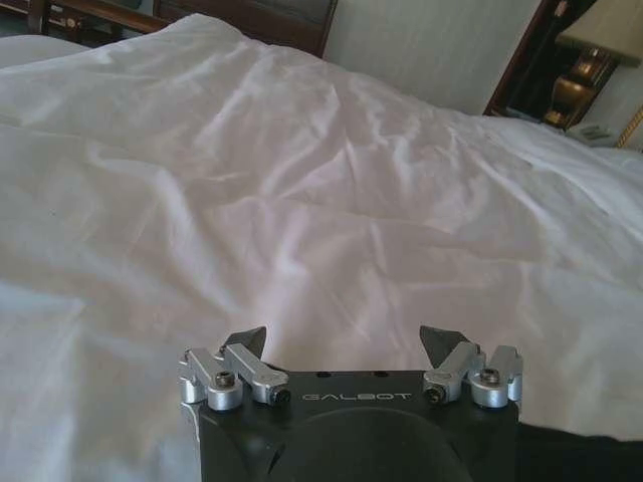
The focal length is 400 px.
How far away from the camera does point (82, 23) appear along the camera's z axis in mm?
2307

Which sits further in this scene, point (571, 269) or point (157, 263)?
point (571, 269)

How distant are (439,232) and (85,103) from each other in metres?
0.446

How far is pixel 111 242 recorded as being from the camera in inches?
11.30

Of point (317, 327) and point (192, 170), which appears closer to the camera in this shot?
point (317, 327)

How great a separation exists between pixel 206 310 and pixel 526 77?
358.2 centimetres

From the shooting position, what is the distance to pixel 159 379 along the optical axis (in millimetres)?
219

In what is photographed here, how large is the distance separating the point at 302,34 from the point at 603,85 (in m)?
1.845

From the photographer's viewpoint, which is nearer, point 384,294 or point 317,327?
point 317,327

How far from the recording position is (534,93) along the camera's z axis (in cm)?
314.6

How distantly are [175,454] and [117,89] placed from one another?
49.4 cm

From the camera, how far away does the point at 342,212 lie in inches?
16.65

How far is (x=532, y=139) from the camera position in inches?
47.87

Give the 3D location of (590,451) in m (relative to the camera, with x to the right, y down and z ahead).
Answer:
(0.173, 0.133, 0.254)

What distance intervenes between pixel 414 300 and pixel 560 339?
0.177m

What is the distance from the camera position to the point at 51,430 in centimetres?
17.8

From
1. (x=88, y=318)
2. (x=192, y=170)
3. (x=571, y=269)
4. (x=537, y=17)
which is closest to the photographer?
(x=88, y=318)

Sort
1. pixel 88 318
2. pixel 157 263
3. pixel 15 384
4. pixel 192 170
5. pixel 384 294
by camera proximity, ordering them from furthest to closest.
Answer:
pixel 192 170, pixel 384 294, pixel 157 263, pixel 88 318, pixel 15 384

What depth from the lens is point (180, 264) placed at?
300 mm

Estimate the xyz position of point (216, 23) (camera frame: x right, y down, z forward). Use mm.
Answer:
(-345, -720, 1270)

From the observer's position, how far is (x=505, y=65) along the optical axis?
3.235m

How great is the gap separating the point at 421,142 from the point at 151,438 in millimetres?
791

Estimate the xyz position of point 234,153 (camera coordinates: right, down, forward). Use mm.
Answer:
(-116, -122, 516)
